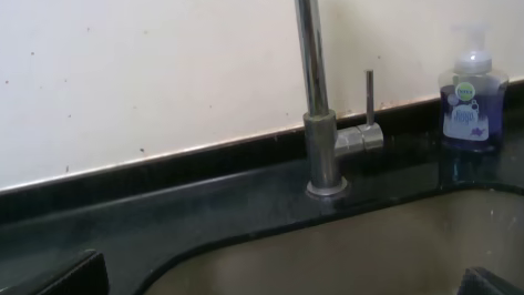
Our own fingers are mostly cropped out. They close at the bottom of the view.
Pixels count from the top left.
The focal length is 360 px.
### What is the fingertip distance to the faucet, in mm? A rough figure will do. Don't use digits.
Three hundred thirty-four millimetres.

